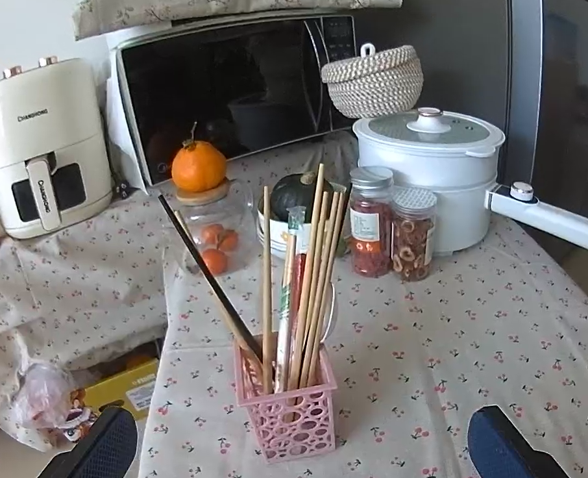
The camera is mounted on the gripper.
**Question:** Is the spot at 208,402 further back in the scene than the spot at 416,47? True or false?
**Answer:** false

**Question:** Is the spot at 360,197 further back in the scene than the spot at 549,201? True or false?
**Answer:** false

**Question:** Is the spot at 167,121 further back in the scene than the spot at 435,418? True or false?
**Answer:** true

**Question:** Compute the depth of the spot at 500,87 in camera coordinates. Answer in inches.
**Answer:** roughly 26.6 inches

